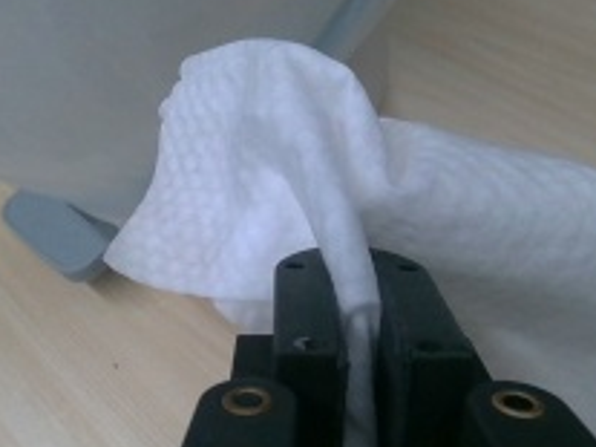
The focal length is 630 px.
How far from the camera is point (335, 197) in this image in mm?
108

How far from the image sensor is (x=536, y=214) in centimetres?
12.0

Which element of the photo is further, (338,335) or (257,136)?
(257,136)

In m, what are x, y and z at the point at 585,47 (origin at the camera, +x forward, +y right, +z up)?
(0.343, 0.154, 0.094)

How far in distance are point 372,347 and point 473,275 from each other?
46mm

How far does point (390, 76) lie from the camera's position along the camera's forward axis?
1.143 feet

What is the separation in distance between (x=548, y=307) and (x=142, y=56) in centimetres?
11.8

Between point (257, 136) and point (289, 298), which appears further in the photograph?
point (257, 136)

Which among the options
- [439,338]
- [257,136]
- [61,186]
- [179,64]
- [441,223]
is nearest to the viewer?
[439,338]

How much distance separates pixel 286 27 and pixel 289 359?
0.142 m

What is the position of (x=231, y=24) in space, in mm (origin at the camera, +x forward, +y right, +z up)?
(175, -18, 55)

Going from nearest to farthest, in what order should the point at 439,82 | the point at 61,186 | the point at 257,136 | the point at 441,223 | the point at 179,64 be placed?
the point at 441,223 → the point at 257,136 → the point at 179,64 → the point at 61,186 → the point at 439,82

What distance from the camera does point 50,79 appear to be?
16.6cm

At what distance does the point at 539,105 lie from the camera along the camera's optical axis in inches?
12.91

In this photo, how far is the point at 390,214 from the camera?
119 mm

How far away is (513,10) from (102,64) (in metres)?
0.276

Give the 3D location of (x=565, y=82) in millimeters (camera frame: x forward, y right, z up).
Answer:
(333, 139, 73)

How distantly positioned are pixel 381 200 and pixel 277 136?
0.088ft

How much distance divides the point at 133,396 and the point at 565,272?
21.4 cm

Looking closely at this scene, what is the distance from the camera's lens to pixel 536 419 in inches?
2.56

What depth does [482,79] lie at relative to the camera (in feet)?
1.125

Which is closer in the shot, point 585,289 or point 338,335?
point 338,335

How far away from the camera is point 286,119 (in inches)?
5.06
